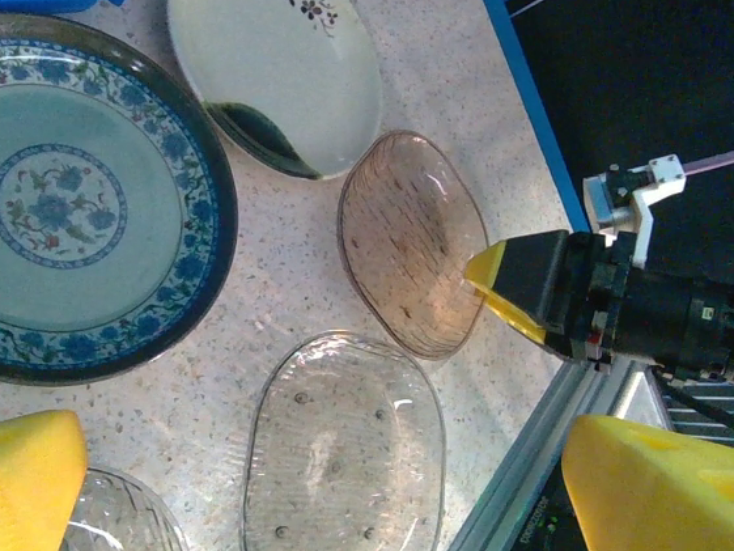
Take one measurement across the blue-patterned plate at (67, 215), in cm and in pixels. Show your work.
Actual size ≈ 14.9 cm
Opposite edges: (66, 21), (66, 382)
Size in the image = 382 − 21 = 361 px
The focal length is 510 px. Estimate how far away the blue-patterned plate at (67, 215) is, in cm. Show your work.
Depth = focal length × actual size / size in the image = 510 × 14.9 / 361 = 21.0 cm
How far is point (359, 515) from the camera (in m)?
0.29
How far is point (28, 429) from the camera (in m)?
0.08
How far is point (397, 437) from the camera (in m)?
0.32
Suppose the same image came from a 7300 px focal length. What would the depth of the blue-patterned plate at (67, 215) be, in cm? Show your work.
Depth = focal length × actual size / size in the image = 7300 × 14.9 / 361 = 301.3 cm
